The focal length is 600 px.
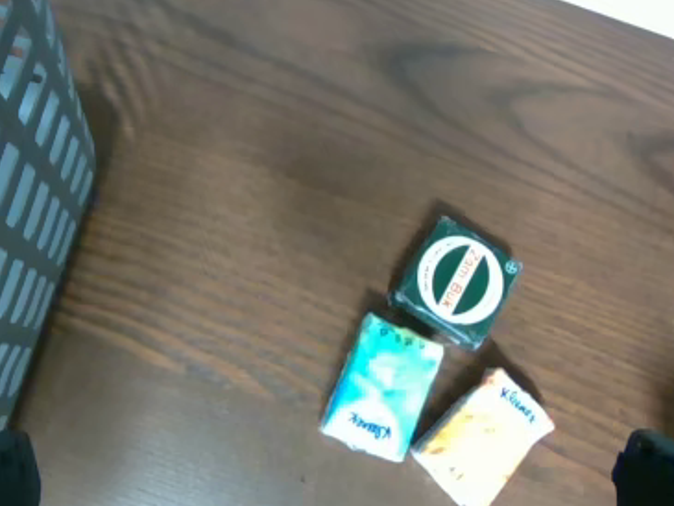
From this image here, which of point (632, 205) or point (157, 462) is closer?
point (157, 462)

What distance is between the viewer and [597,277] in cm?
42.1

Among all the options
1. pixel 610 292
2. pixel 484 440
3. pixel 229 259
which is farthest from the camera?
pixel 610 292

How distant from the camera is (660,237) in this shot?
434 millimetres

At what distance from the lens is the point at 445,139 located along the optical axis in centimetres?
43.0

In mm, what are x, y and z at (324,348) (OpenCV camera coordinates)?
(-8, 61, 385)

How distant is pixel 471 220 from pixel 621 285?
0.114 meters

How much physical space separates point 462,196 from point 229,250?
0.541ft

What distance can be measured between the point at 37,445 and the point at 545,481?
31.4cm

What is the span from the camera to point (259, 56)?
1.400 ft

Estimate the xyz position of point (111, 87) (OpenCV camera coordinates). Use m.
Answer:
(-0.155, -0.114, 0.407)

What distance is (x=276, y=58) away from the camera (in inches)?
16.86

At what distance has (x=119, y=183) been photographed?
39.2 centimetres

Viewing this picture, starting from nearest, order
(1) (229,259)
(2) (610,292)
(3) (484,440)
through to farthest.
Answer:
(3) (484,440), (1) (229,259), (2) (610,292)

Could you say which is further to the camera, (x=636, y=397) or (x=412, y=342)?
(x=636, y=397)

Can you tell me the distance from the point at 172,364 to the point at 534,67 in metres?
0.337

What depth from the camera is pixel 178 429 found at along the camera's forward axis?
362 mm

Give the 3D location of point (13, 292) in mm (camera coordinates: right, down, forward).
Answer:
(-156, 19, 284)

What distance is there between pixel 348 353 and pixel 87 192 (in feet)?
0.632

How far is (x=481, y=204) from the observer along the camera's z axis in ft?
1.387

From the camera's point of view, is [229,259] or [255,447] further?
[229,259]

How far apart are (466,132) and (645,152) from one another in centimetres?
13.8

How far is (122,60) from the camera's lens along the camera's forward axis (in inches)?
16.25
